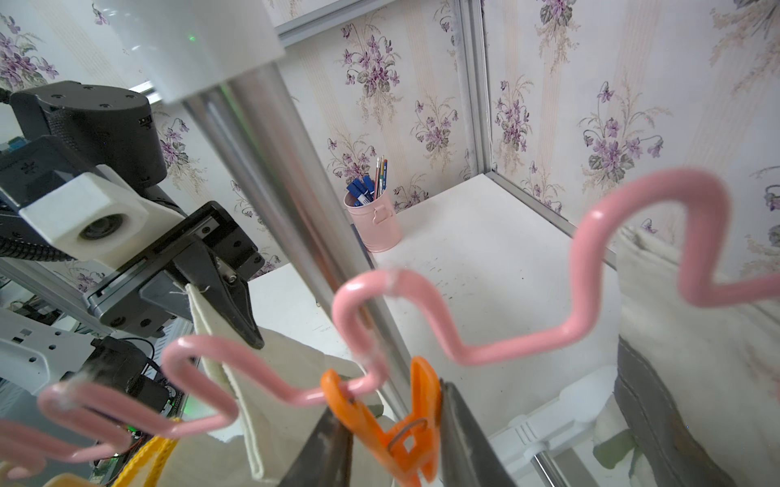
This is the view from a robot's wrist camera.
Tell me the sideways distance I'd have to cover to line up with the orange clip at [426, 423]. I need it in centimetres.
Right by 1.0 centimetres
